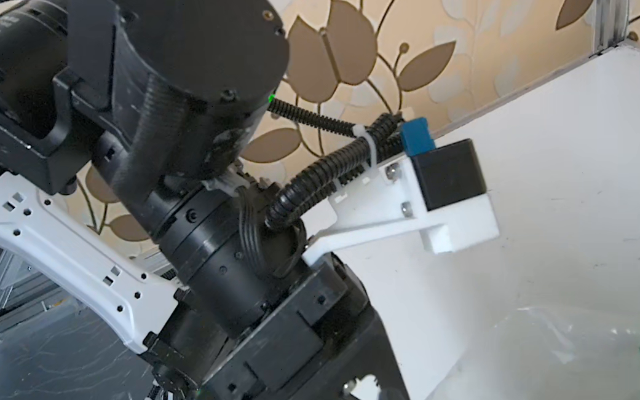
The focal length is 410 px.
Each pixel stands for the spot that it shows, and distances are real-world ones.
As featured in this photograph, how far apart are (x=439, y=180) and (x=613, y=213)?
41.3 centimetres

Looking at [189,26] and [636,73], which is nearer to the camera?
[189,26]

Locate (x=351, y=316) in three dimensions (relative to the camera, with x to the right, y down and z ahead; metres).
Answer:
(0.013, 0.045, 0.177)

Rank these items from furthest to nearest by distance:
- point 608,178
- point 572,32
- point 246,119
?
point 572,32
point 608,178
point 246,119

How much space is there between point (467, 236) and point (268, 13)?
0.122 m

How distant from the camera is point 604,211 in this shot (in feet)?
1.645

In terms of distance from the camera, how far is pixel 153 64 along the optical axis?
122mm

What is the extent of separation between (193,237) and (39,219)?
0.277 meters

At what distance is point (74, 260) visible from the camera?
38.0cm

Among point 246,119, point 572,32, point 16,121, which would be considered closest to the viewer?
point 246,119

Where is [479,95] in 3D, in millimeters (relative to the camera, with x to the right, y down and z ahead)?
(290, -180, 771)

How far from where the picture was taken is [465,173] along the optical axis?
191mm

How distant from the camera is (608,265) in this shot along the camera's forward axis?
1.499 ft

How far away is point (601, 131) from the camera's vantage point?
0.581 meters

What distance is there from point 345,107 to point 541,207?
1.092ft

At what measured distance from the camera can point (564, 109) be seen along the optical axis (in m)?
0.634

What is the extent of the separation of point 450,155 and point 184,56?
0.402 feet

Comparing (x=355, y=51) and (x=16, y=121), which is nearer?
(x=16, y=121)

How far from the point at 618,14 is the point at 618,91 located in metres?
0.193

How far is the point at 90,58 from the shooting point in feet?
0.474

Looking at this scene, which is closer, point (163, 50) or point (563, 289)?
point (163, 50)

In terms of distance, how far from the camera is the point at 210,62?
0.133 m

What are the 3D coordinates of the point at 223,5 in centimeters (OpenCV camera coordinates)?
(-3.5, -6.5, 14.3)
